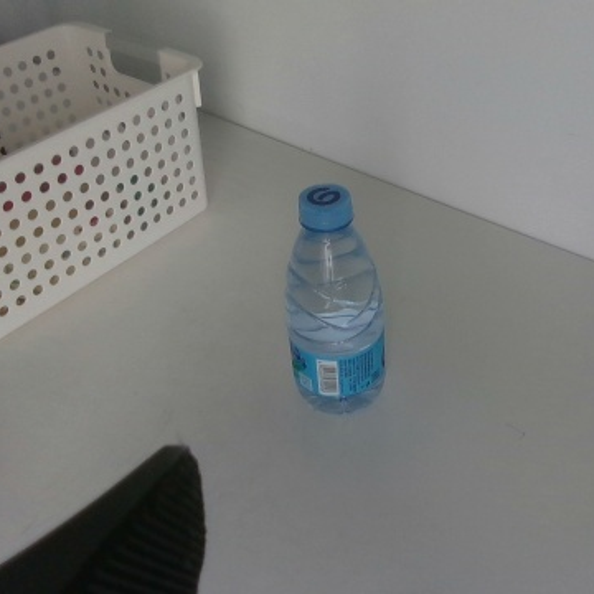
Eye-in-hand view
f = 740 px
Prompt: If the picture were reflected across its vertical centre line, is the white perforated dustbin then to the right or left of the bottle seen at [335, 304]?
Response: right

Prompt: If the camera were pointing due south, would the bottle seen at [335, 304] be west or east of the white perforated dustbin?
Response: west

